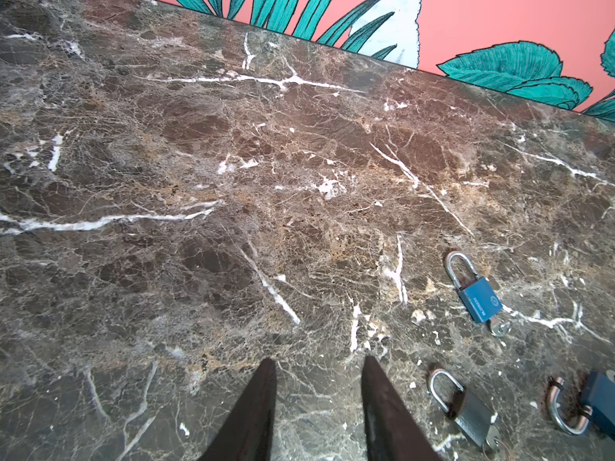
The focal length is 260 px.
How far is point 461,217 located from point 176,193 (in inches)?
13.08

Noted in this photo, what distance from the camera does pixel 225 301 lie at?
0.761 feet

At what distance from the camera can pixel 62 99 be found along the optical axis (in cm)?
27.1

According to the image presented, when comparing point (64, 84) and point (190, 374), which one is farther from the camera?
point (64, 84)

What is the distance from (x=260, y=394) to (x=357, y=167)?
281mm

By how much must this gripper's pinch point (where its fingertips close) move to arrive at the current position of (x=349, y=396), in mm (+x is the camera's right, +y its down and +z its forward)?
(35, 84, 129)

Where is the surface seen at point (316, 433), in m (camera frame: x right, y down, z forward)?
(0.007, 0.150, 0.210)

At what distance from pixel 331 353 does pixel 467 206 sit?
0.252 m

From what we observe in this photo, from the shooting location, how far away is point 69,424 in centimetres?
18.4

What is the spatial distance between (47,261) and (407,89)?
471 millimetres

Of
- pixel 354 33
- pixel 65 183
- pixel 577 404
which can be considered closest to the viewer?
pixel 65 183

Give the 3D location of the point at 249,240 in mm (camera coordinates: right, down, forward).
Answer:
(-57, 9, 257)

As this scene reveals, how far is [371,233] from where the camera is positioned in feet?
0.946

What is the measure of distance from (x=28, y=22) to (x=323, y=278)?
42.7 cm

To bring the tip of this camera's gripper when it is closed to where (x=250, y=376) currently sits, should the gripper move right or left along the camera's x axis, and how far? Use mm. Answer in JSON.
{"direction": "left", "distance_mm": 48}

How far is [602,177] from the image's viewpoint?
1.383 feet

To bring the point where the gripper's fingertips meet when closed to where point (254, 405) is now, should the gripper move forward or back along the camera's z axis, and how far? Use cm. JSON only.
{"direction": "back", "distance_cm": 2.4}

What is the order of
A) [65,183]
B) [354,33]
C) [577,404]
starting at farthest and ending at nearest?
[354,33]
[577,404]
[65,183]

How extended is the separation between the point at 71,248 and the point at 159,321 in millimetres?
95

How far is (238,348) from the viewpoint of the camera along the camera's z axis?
8.71 inches

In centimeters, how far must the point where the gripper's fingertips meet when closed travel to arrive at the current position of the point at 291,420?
14.8

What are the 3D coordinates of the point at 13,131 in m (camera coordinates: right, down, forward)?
(-0.275, -0.087, 0.248)

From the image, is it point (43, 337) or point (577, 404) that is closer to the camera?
point (43, 337)

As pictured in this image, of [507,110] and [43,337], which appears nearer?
[43,337]

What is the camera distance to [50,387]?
0.620 feet

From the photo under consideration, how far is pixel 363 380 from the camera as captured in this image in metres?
0.091

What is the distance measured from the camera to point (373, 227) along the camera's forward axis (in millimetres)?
292
